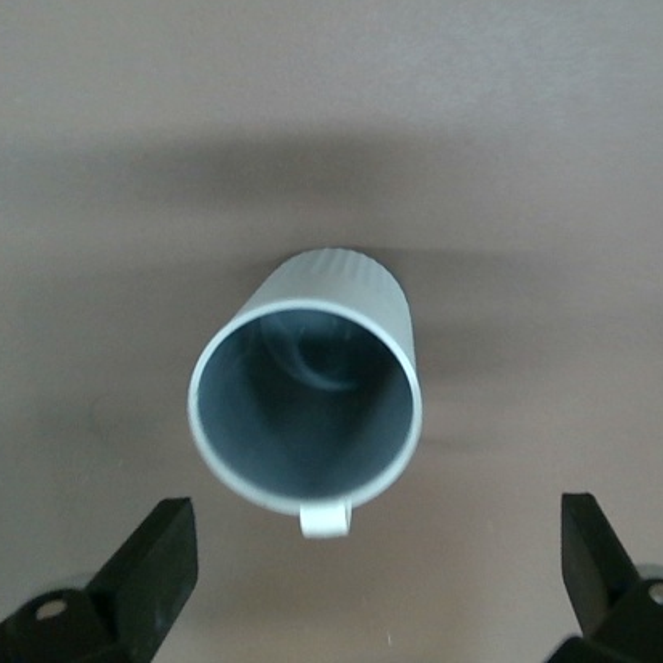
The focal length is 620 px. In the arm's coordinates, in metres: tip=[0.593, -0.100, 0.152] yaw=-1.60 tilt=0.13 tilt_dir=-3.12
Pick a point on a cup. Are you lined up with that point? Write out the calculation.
Cup: at (304, 394)
Where the gripper would land: (393, 323)
Offset right in the image ≈ -0.045 m
Offset up in the image ≈ -0.034 m
Image right, in the arm's axes = (cos(yaw), sin(yaw)) = (cos(-1.60), sin(-1.60)) = (-0.029, -1.000)
Image up, in the arm's axes = (-sin(yaw), cos(yaw)) = (1.000, -0.029)
Move = offset right · image right + offset up · image up = -0.045 · (-0.029, -1.000) + (-0.034) · (1.000, -0.029) = (-0.033, 0.046) m
Target = tip + move = (0.593, -0.100) + (-0.033, 0.046) = (0.560, -0.054) m
Length of the move = √((-0.033)² + 0.046²) = 0.057 m
Lined up (within 0.02 m)? 0.057 ≥ 0.02, so no
